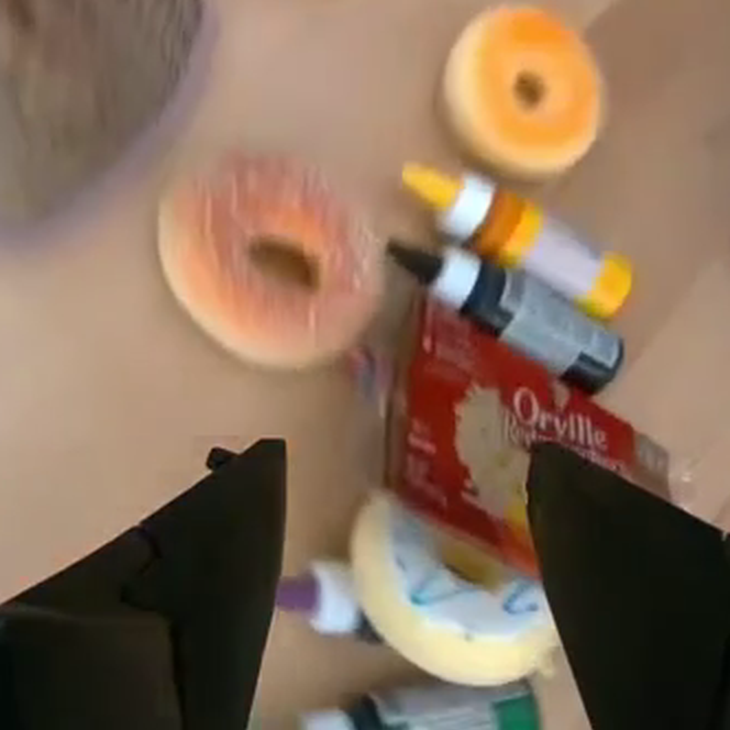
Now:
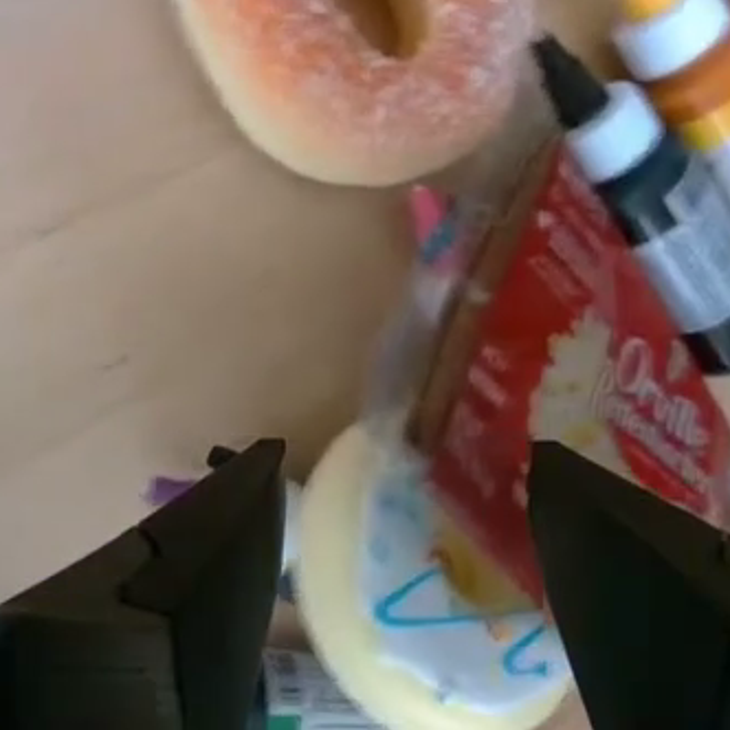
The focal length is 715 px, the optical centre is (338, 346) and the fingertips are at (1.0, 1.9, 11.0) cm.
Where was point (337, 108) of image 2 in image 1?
[287, 325]
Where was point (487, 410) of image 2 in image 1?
[425, 456]
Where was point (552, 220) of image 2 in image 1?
[432, 340]
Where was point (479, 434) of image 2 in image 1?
[427, 470]
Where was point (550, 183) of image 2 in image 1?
[424, 320]
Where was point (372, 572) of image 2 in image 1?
[401, 578]
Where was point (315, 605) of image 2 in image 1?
[372, 610]
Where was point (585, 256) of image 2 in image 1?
[461, 353]
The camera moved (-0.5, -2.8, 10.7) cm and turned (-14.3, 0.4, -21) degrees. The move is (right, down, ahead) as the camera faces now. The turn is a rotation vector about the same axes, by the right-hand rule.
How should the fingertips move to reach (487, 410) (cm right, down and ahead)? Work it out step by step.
Same point in image 1: (425, 456)
Lens distortion: small
Corrected for the turn = (425, 456) rotated by (14.3, -0.4, 21) degrees = (407, 303)
Disparity in y = 303 - 410 = -107 px
Pixels from centre = 303 - 346 = -43 px
Depth = (focal length * move down - pixels from centre * move ahead) / disparity = (715 * (-2.8) - (-43) * 10.7) / (-107) = (-2002 - (-460.1)) / (-107) = -1541.9 / (-107) = 14.4 cm
Right of the camera = (x - centre x) * depth / focal length = (487 - 338) * 14.4 / 715 = 3.0 cm
Down from the camera = (y - centre y) * depth / focal length = (410 - 346) * 14.4 / 715 = 1.3 cm
Offset = (right, down, depth) - fingertips = (3.0, 1.3, 14.4) - (1.0, 1.9, 11.0) = (2.0, -0.6, 3.4) cm
Would the fingertips close on that exact spot? no
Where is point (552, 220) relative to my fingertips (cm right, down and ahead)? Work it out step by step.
Same point in image 1: (432, 340)
Lens distortion: small
Corrected for the turn = (432, 340) rotated by (14.3, -0.4, 21) degrees = (458, 196)
Disparity in x = 458 - 552 = -94 px
Pixels from centre = 458 - 338 = 120 px
Depth = (focal length * move right - pixels from centre * move ahead) / disparity = (715 * (-0.5) - 120 * 10.7) / (-94) = (-357.5 - 1284) / (-94) = -1641.5 / (-94) = 17.5 cm
Right of the camera = (x - centre x) * depth / focal length = (552 - 338) * 17.5 / 715 = 5.2 cm
Down from the camera = (y - centre y) * depth / focal length = (220 - 346) * 17.5 / 715 = -3.1 cm
Offset = (right, down, depth) - fingertips = (5.2, -3.1, 17.5) - (1.0, 1.9, 11.0) = (4.2, -5.0, 6.5) cm
Would the fingertips close on that exact spot? no
